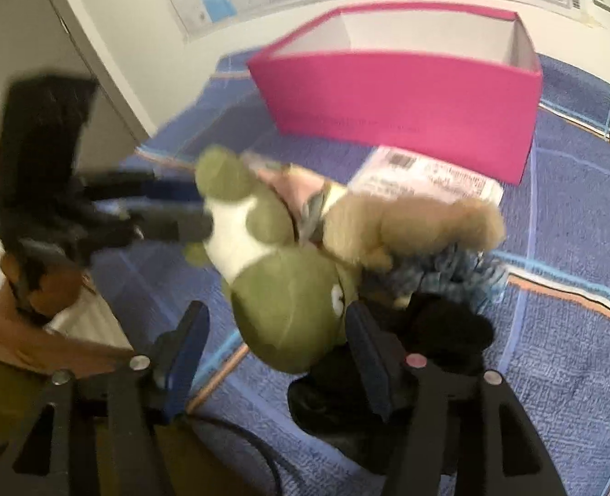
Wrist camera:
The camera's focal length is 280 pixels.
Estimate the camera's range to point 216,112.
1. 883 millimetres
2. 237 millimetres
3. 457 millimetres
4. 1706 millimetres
3
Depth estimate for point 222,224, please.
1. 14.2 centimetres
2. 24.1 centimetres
1
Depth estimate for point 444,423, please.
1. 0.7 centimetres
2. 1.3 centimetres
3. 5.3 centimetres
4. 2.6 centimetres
3
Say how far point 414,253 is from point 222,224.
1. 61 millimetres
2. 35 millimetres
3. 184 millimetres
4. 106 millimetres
4
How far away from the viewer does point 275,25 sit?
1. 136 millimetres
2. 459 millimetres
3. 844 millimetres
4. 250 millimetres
2
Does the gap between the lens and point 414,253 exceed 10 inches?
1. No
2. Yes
1
